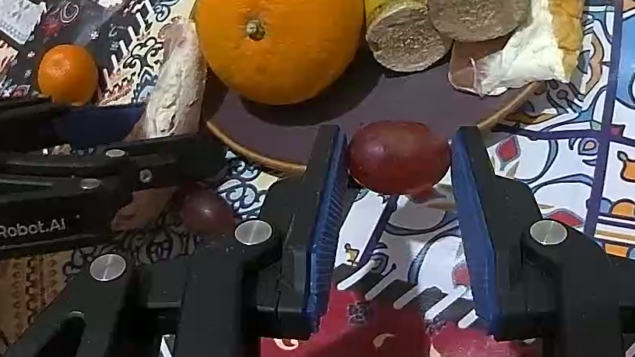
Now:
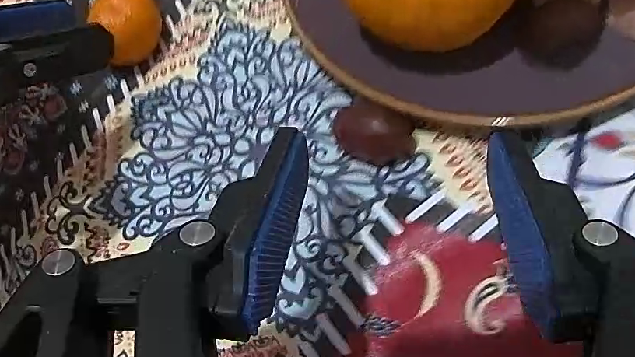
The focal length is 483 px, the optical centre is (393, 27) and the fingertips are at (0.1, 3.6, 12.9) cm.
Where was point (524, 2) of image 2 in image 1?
[368, 58]
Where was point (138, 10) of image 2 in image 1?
[77, 65]
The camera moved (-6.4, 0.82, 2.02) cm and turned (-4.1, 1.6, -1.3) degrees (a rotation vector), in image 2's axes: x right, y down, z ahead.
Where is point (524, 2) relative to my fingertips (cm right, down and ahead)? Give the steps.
Match in image 1: (368, 58)
Lens distortion: small
Without the rotation = (368, 58) rotated by (4.1, -1.6, 1.3) degrees = (354, 23)
Shift in x = 354 − 524 = -170 px
Pixels from centre = 354 − 393 = -39 px
Depth = (focal length × move right − pixels from centre × move ahead) ÷ shift = (483 × (-6.4) − (-39) × 2.02) ÷ (-170) = (-3091.2 − (-78.78)) ÷ (-170) = -3012.42 ÷ (-170) = 17.7 cm
Right of the camera = (x − centre x) × depth ÷ focal length = (524 − 393) × 17.7 ÷ 483 = 4.8 cm
Down from the camera = (y − centre y) × depth ÷ focal length = (2 − 27) × 17.7 ÷ 483 = -0.9 cm
Offset = (right, down, depth) − fingertips = (4.8, -0.9, 17.7) − (0.1, 3.6, 12.9) = (4.7, -4.5, 4.8) cm
If I closed now, would that point be between the fingertips? no
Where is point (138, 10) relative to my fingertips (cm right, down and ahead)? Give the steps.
Match in image 1: (77, 65)
Lens distortion: too large to triangulate
Depth by eye ≈ 19.7 cm
Right of the camera ≈ -11.5 cm
Down from the camera ≈ -0.7 cm
Offset = (right, down, depth) − fingertips = (-11.5, -0.7, 19.7) − (0.1, 3.6, 12.9) = (-11.6, -4.3, 6.8) cm
If I closed now, would that point be between the fingertips? no
